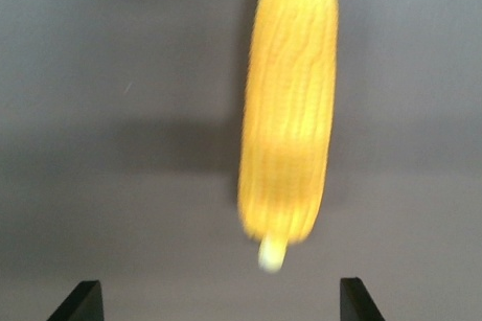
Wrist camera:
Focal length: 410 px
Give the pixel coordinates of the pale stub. (273, 252)
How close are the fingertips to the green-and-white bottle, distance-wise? No green-and-white bottle in view, so I can't say.
